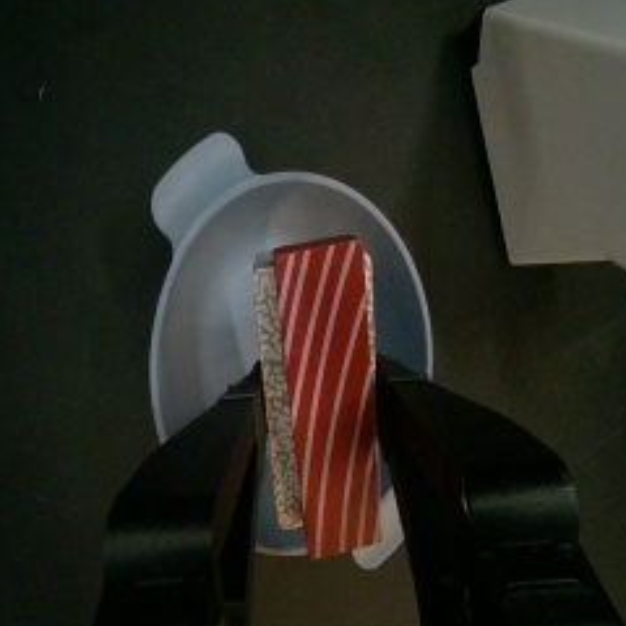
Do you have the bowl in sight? Yes
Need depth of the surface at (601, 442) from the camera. 27.8 cm
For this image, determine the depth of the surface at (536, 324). 26.2 cm
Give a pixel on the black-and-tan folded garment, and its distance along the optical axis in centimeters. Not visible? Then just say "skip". skip
